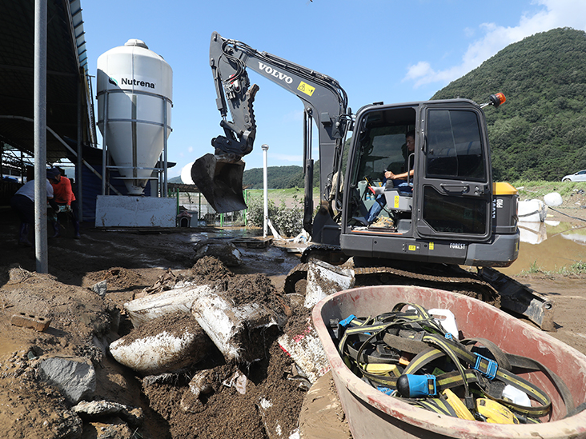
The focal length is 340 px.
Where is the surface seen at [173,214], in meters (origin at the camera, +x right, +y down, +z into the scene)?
(-3.49, -0.14, 10.04)

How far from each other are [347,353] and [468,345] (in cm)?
88

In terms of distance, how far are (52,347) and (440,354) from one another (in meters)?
2.62

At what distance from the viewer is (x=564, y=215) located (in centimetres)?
1672

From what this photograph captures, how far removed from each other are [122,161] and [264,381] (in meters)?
9.11

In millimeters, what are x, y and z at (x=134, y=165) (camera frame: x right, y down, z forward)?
(-4687, -1607, 10141)

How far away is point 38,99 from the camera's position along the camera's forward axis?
403cm

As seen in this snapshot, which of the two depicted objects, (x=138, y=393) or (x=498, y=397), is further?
(x=138, y=393)

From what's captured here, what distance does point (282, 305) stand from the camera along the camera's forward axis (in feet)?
11.8

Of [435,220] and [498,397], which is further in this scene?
[435,220]

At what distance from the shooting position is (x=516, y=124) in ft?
159

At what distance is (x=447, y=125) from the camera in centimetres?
399

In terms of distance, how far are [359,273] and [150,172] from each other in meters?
8.25

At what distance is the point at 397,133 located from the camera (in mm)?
5085

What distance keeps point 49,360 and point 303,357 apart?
1.82 meters

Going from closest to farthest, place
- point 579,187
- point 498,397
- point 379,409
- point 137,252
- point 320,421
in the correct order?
point 379,409 → point 498,397 → point 320,421 → point 137,252 → point 579,187

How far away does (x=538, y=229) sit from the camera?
14763 mm

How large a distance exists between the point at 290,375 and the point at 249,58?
19.7 ft

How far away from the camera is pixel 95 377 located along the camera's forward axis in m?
2.38

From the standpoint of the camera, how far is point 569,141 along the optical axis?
144ft

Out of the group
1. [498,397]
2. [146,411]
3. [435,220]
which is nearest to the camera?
[498,397]

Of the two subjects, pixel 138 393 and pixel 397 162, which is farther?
pixel 397 162

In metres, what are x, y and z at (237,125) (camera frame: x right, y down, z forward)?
(-1.12, -1.90, 6.91)
